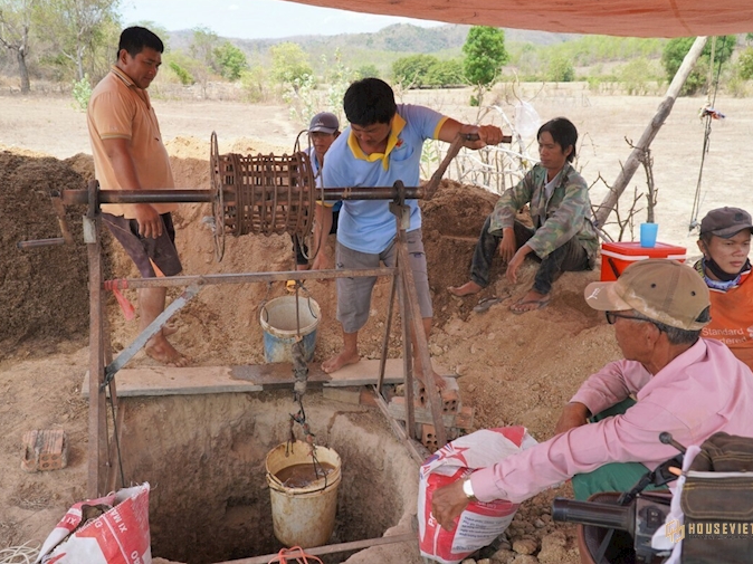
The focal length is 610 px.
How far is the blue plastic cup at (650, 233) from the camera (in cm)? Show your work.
Opposite edges: (648, 222), (648, 248)
Real size ≈ 15.7 cm
Size in pixels = 248 - 222 = 26 px
Distance = focal length · real size / size in pixels = 610 · 15.7 / 26 = 368.3 cm
